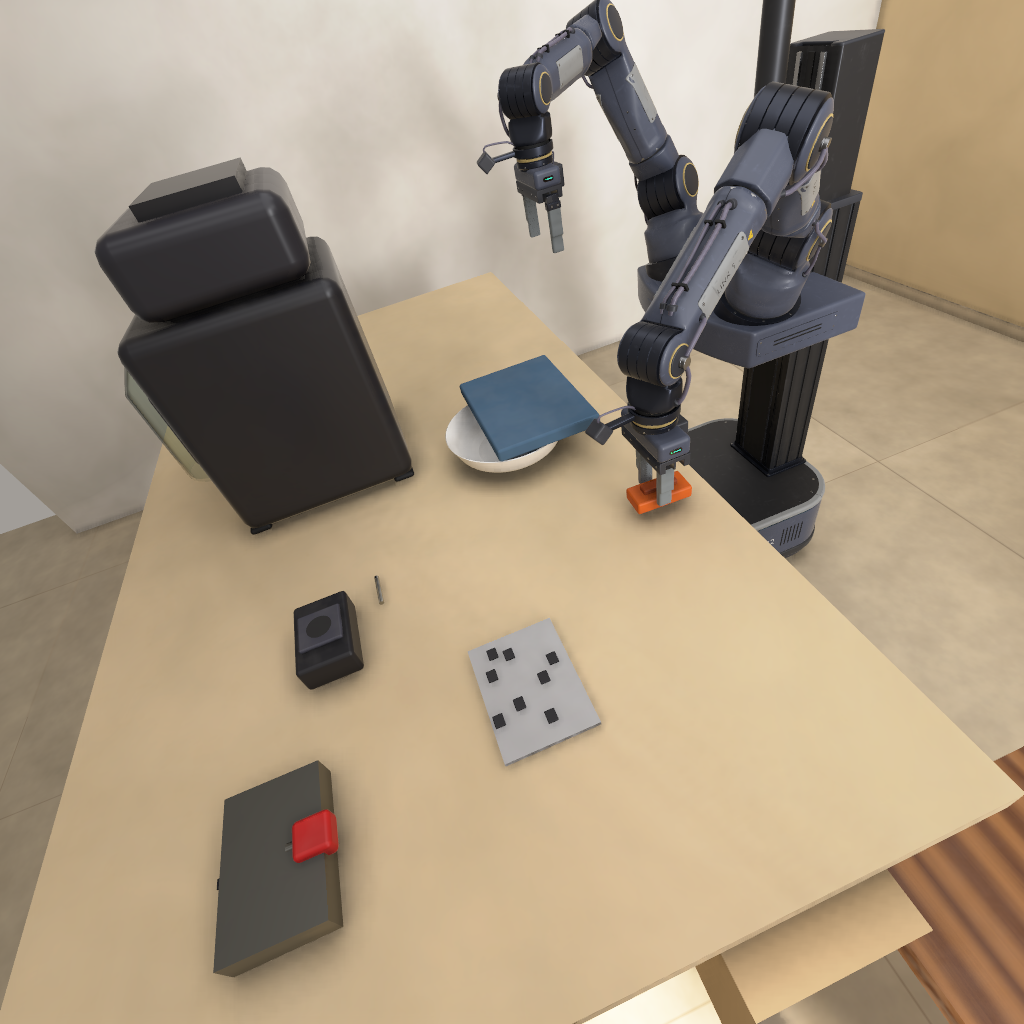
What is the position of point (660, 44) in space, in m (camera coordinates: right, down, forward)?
(0.572, -1.799, 2.063)

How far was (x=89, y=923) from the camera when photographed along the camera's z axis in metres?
0.577

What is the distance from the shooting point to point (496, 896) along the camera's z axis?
524 mm

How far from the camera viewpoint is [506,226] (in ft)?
7.508

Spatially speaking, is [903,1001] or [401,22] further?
[401,22]

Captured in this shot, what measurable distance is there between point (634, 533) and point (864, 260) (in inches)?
111.01

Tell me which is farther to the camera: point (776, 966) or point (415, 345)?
point (415, 345)

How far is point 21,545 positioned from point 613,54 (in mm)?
3097

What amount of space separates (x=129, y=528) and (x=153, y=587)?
73.94 inches

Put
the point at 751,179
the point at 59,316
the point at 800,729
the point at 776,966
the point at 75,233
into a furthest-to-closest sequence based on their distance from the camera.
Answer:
the point at 59,316, the point at 75,233, the point at 751,179, the point at 800,729, the point at 776,966

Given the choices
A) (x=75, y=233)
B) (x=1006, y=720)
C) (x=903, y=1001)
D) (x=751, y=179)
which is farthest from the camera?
(x=75, y=233)

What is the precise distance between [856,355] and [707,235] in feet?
7.036

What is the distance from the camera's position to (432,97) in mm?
1936

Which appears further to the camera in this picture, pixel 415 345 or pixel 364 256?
pixel 364 256

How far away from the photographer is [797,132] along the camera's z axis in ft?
2.025

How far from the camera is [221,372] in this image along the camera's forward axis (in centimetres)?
80.1

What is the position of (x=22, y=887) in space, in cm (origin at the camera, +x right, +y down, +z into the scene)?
(-127.0, 97.4, 139.0)

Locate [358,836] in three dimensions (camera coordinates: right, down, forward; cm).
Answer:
(-16.8, 35.6, 58.7)

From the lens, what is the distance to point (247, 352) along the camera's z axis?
31.31 inches

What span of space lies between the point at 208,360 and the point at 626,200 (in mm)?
2197

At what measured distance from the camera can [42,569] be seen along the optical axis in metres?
2.358

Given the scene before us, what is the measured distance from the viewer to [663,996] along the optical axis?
1.015 m

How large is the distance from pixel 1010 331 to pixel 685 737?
265.7cm
